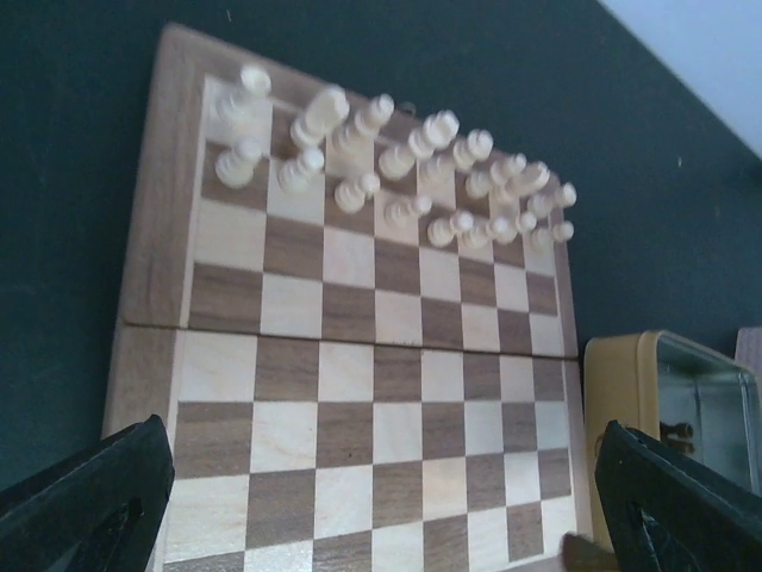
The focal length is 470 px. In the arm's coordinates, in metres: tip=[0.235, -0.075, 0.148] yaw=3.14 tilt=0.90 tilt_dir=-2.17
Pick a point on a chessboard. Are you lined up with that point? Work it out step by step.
Chessboard: at (361, 386)
Where the gripper would land if it went straight down: (217, 429)
Offset right in the picture ≈ 0.069 m
Offset up in the picture ≈ 0.020 m
Picture right, in the arm's axes = (cos(yaw), sin(yaw)) = (cos(3.14), sin(3.14)) = (-1.000, 0.002)
Picture up, in the arm's axes = (-sin(yaw), cos(yaw)) = (-0.002, -1.000)
Move = offset right * picture right + offset up * picture up = 0.069 * (-1.000, 0.002) + 0.020 * (-0.002, -1.000) = (-0.069, -0.020) m
New position = tip + move = (0.235, -0.075) + (-0.069, -0.020) = (0.166, -0.095) m
Distance to move = sqrt((-0.069)^2 + (-0.020)^2) = 0.072 m
Lined up (within 0.02 m)? 0.072 >= 0.02, so no
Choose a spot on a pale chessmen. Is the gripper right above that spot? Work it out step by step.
Pale chessmen: at (350, 196)
Where the gripper would land if it went straight down: (217, 429)
Offset right in the picture ≈ 0.054 m
Offset up in the picture ≈ 0.115 m
Picture right, in the arm's axes = (cos(yaw), sin(yaw)) = (cos(3.14), sin(3.14)) = (-1.000, 0.002)
Picture up, in the arm's axes = (-sin(yaw), cos(yaw)) = (-0.002, -1.000)
Move = offset right * picture right + offset up * picture up = 0.054 * (-1.000, 0.002) + 0.115 * (-0.002, -1.000) = (-0.054, -0.115) m
New position = tip + move = (0.235, -0.075) + (-0.054, -0.115) = (0.181, -0.190) m
Distance to move = sqrt((-0.054)^2 + (-0.115)^2) = 0.127 m
Lined up (within 0.02 m)? 0.127 >= 0.02, so no
